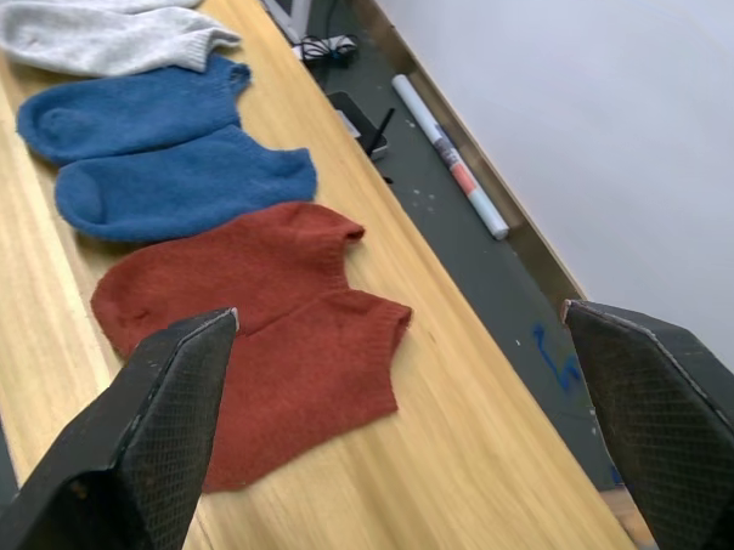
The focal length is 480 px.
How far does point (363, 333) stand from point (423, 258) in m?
0.087

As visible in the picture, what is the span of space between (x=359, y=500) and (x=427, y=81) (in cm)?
128.4

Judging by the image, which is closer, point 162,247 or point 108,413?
point 108,413

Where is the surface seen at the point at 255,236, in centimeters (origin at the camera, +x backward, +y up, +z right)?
(-33.6, 2.8, -7.9)

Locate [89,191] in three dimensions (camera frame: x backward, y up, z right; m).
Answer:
(-0.310, 0.056, -0.184)

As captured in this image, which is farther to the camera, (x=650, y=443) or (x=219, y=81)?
(x=219, y=81)

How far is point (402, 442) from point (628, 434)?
257 millimetres

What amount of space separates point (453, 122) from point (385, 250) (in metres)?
1.050

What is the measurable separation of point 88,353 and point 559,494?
0.320m

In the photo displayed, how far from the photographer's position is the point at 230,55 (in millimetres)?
417

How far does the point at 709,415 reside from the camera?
6.3cm

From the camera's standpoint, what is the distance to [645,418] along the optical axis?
0.076 metres

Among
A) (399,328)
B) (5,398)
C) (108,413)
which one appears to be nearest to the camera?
(108,413)

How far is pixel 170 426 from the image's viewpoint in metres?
0.069

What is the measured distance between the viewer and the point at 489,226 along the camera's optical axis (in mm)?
1237

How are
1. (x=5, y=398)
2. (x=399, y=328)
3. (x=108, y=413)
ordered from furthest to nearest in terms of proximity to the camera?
(x=399, y=328), (x=5, y=398), (x=108, y=413)

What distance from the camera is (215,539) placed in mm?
279

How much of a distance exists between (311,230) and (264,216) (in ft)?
0.117

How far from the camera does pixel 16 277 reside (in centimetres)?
28.2

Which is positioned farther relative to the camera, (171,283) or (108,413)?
(171,283)

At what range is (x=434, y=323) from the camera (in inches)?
14.14

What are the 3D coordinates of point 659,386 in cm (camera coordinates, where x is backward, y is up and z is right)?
(-7.3, -1.7, 4.5)

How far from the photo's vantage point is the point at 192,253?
12.55 inches
